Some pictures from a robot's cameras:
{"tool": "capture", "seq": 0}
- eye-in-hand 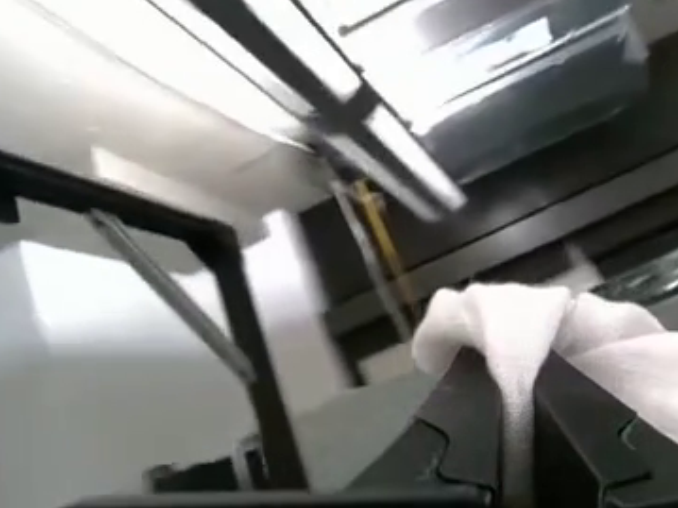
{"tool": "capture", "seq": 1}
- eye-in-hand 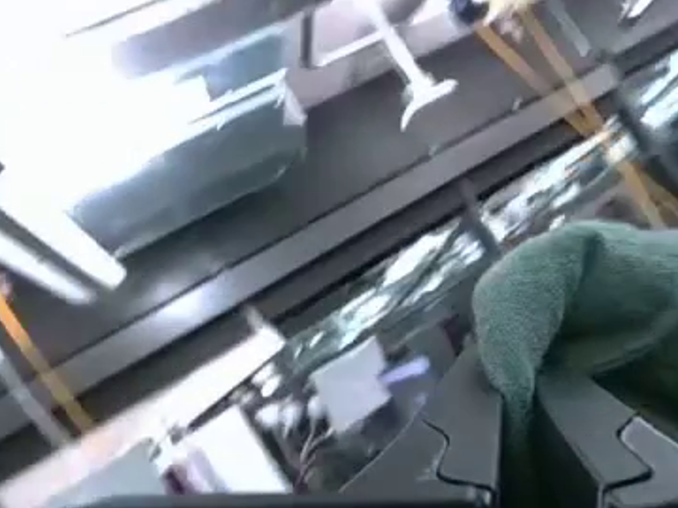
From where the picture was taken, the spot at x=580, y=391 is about 8 cm away.
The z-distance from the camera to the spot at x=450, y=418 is 7 cm.
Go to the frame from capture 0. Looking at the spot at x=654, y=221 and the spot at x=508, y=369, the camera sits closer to the spot at x=508, y=369.
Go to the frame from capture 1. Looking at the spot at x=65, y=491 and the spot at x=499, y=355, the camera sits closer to the spot at x=499, y=355.
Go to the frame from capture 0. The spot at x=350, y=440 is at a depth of 269 cm.
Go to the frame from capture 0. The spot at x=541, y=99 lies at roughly 295 cm from the camera.
